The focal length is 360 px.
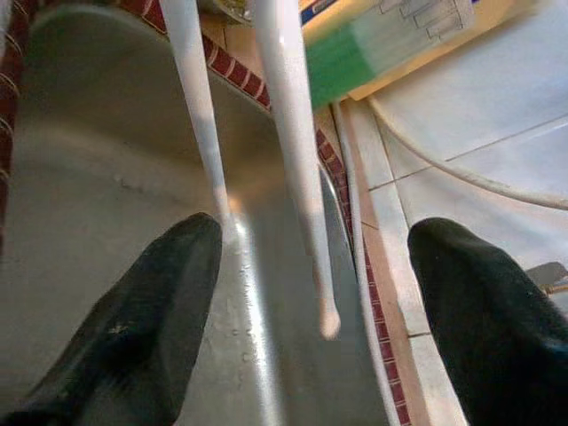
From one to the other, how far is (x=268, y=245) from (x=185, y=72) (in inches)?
13.54

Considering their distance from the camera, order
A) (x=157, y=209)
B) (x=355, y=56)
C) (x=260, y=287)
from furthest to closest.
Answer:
1. (x=260, y=287)
2. (x=157, y=209)
3. (x=355, y=56)

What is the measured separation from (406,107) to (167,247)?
17.70 inches

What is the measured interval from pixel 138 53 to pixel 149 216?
170mm

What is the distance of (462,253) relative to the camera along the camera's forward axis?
7.5cm

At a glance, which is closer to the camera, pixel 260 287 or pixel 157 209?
pixel 157 209

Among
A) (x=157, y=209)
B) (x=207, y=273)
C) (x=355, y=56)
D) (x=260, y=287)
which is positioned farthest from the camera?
(x=260, y=287)

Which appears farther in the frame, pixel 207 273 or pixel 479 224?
pixel 479 224

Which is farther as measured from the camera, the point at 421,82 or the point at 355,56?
the point at 421,82

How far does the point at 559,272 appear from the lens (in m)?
0.291

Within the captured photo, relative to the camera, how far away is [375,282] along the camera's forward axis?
0.391 meters

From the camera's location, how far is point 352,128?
0.494 m

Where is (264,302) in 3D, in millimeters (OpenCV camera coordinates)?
(-20, 108, 418)

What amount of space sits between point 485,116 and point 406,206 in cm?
13.5

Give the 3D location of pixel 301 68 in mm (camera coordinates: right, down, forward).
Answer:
(4, -28, 69)

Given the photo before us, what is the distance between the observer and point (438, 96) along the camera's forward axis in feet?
1.448

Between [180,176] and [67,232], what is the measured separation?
128 millimetres

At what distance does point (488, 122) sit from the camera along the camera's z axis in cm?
40.5

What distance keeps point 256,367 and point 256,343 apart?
26mm

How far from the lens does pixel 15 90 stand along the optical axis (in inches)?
4.76

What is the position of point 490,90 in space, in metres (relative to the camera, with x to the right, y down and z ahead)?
(0.243, -0.140, 0.411)

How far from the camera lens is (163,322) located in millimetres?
61

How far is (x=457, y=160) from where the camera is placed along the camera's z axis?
41.5cm
